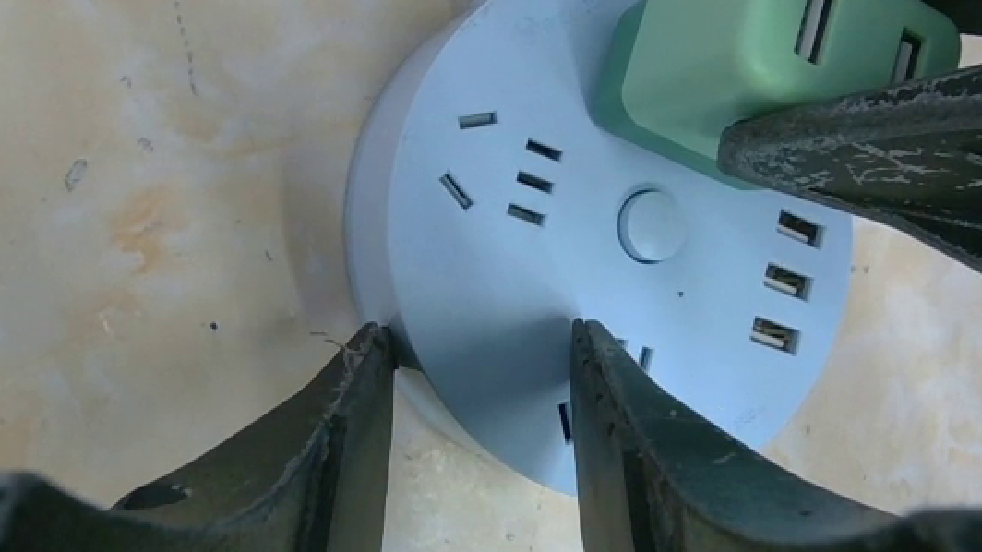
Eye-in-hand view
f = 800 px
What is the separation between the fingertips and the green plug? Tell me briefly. Close to 3 in.
